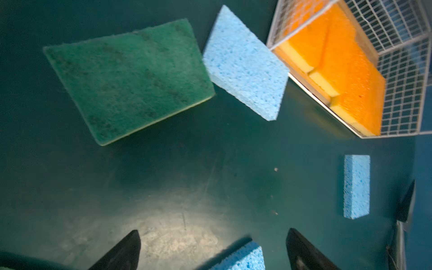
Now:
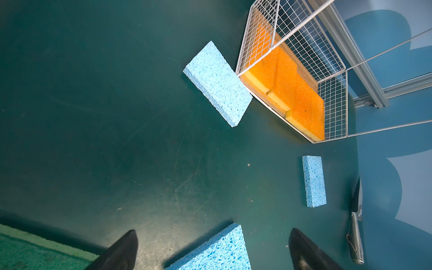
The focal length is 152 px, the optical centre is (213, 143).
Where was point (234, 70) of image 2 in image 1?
[264, 41]
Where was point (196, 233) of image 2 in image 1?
[206, 253]
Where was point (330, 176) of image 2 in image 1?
[377, 179]
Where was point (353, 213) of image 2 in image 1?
[399, 222]
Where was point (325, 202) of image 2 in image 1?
[367, 212]
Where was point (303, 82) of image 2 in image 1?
[362, 54]
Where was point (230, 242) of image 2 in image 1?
[247, 267]
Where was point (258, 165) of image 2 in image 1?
[288, 169]
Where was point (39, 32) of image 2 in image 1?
out of view
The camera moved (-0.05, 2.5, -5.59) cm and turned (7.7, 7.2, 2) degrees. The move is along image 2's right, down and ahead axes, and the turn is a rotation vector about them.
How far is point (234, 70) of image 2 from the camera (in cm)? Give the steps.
Same point in image 1: (264, 41)
Lens distortion: small, but non-square pixels can throw off triangulation
Estimated depth ≈ 28.9 cm
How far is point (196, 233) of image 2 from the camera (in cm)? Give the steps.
Same point in image 1: (206, 253)
Lens distortion: small, but non-square pixels can throw off triangulation
Estimated depth ≈ 21.3 cm
